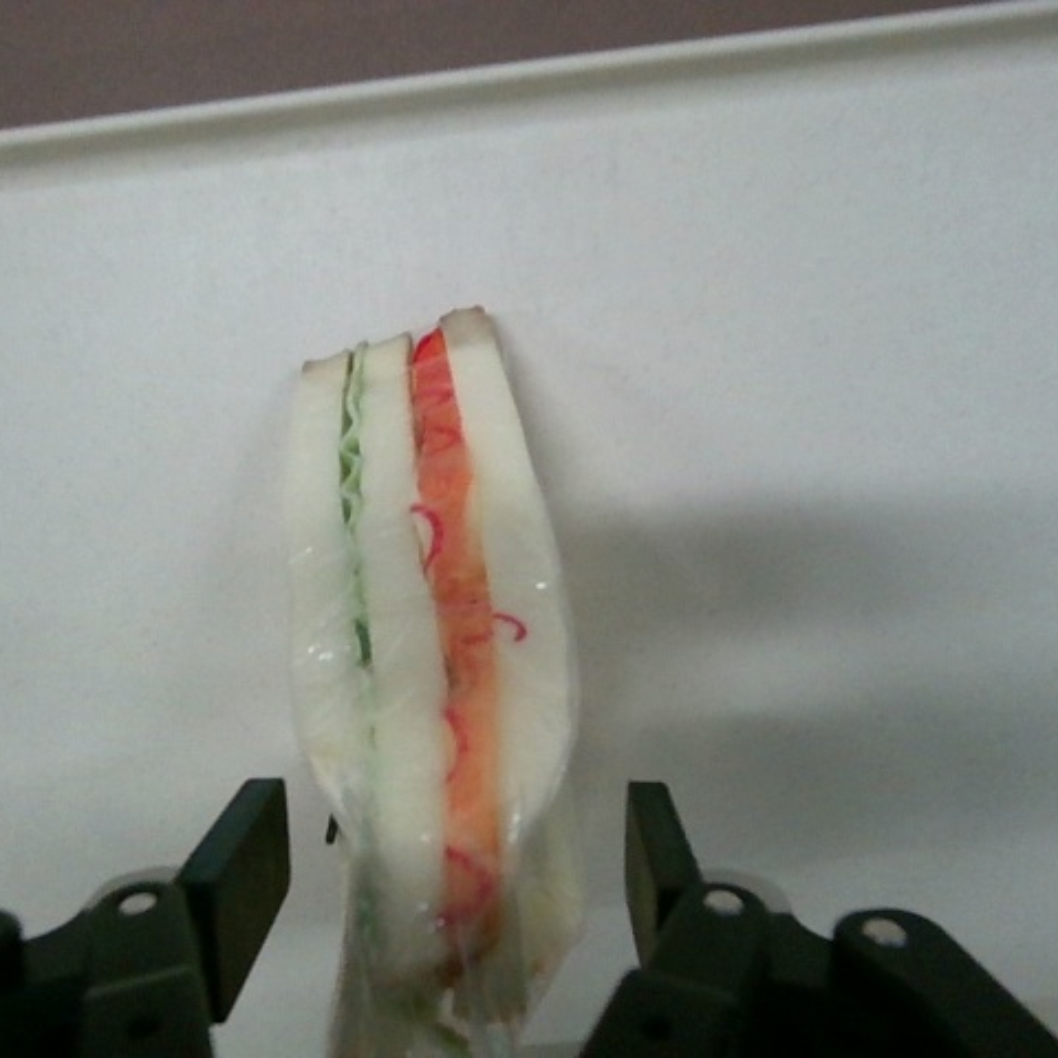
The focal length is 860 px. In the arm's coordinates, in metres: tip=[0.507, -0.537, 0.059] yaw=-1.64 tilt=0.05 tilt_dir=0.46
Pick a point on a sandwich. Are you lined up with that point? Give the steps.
Sandwich: pixel (441, 642)
Where the gripper would land: (460, 814)
Gap right in the picture ~ -0.001 m
Gap up in the picture ~ 0.038 m
Picture right, in the arm's axes = (cos(yaw), sin(yaw)) = (cos(-1.64), sin(-1.64)) = (-0.069, -0.998)
Picture up, in the arm's axes = (-sin(yaw), cos(yaw)) = (0.998, -0.069)
Move = gap right * picture right + gap up * picture up = -0.001 * (-0.069, -0.998) + 0.038 * (0.998, -0.069) = (0.038, -0.002) m
New position = tip + move = (0.507, -0.537) + (0.038, -0.002) = (0.545, -0.539) m
Distance to move = sqrt(0.038**2 + (-0.002)**2) = 0.038 m
Lined up (within 0.02 m)? 0.038 >= 0.02, so no
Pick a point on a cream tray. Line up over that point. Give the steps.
Cream tray: pixel (873, 331)
Where the gripper would land: (460, 814)
Gap right in the picture ~ 0.096 m
Gap up in the picture ~ 0.094 m
Picture right, in the arm's axes = (cos(yaw), sin(yaw)) = (cos(-1.64), sin(-1.64)) = (-0.069, -0.998)
Picture up, in the arm's axes = (-sin(yaw), cos(yaw)) = (0.998, -0.069)
Move = gap right * picture right + gap up * picture up = 0.096 * (-0.069, -0.998) + 0.094 * (0.998, -0.069) = (0.087, -0.102) m
New position = tip + move = (0.507, -0.537) + (0.087, -0.102) = (0.594, -0.639) m
Distance to move = sqrt(0.087**2 + (-0.102)**2) = 0.134 m
Lined up before the move (within 0.02 m)? 0.134 >= 0.02, so no
